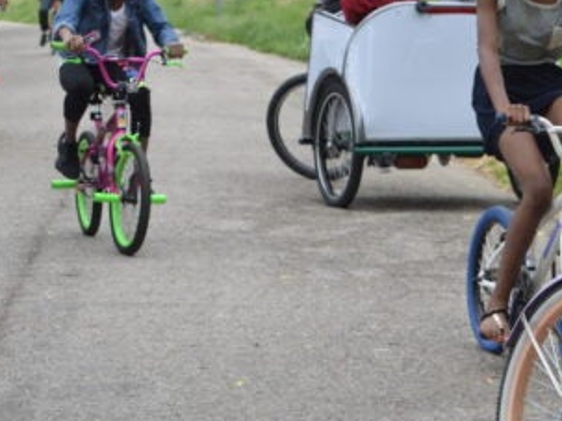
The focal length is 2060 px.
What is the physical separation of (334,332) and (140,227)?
2288 mm

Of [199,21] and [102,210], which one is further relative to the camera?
[199,21]

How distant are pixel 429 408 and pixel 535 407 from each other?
171 centimetres

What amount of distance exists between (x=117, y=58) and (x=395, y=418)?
4.60m

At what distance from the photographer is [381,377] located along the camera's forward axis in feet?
25.3

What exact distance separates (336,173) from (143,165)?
240 centimetres

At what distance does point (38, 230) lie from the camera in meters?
11.8

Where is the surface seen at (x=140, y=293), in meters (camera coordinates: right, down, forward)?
(-0.65, 0.39, 9.60)

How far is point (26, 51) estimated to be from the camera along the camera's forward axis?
38615 mm

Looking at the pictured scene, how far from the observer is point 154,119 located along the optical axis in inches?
761

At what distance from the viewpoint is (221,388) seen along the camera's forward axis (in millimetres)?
7497

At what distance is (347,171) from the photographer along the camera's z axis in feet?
41.5

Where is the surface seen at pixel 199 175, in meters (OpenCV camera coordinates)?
(-0.58, -0.25, 14.61)

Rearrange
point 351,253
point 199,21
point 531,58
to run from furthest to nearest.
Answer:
point 199,21 → point 351,253 → point 531,58

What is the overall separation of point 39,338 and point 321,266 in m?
2.32

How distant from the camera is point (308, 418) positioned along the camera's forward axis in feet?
23.0

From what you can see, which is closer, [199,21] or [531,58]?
[531,58]

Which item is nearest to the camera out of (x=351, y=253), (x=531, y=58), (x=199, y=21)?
(x=531, y=58)

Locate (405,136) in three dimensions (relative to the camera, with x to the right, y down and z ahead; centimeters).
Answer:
(74, -44, 1230)

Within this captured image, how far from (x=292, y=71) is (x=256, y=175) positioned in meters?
14.5

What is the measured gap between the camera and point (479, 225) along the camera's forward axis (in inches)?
313

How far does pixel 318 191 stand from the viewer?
1365cm
